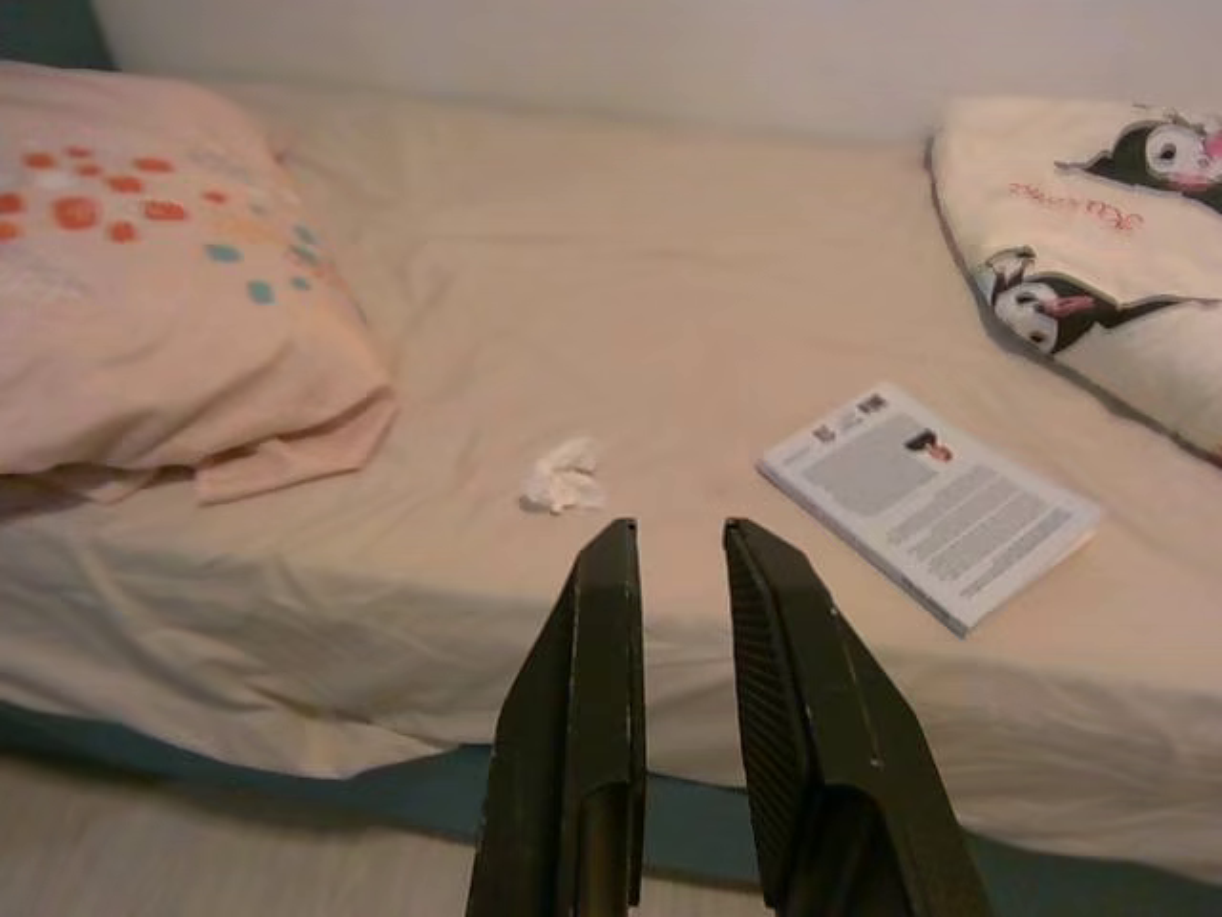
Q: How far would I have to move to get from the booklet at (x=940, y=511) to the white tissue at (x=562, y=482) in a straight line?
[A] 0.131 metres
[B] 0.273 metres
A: B
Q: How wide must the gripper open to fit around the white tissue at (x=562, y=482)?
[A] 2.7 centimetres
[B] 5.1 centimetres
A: B
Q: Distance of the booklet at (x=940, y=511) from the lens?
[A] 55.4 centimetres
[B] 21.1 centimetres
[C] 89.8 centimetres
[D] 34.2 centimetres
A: A
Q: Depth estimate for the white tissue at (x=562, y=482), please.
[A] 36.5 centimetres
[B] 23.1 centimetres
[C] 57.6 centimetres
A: C
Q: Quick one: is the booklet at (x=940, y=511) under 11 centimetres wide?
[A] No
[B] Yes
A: A
